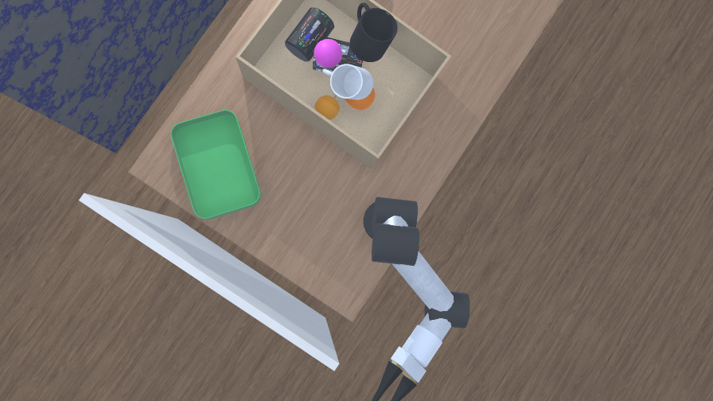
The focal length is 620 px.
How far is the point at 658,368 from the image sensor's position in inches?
99.71

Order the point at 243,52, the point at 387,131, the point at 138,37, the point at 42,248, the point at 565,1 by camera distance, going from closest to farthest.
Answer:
the point at 243,52, the point at 387,131, the point at 138,37, the point at 42,248, the point at 565,1

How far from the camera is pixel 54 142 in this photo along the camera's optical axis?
241.9 cm

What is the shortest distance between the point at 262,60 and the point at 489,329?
1.47m

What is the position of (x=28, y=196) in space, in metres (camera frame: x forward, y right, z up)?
(2.394, -1.260, 0.017)

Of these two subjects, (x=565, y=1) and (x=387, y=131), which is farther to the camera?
(x=565, y=1)

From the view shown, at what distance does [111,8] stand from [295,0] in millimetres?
571

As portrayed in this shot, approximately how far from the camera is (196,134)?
156.4 cm

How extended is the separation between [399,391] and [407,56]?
0.83 metres

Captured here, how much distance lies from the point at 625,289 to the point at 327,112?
1652mm

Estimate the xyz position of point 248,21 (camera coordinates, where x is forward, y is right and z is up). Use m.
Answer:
(1.603, -0.277, 0.459)

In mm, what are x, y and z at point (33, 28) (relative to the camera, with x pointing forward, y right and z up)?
(1478, -765, 409)

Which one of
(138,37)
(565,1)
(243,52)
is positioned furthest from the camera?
(565,1)

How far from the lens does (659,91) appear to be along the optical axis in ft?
8.65

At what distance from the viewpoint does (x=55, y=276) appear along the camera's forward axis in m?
2.38

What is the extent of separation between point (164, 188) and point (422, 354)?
74.7 centimetres

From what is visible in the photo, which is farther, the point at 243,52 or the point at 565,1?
the point at 565,1

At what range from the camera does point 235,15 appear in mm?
2519

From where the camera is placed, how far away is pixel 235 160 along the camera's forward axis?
1.57 m

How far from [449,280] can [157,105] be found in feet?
4.43

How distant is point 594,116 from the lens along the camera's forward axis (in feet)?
8.54

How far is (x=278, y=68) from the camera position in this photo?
159.5cm
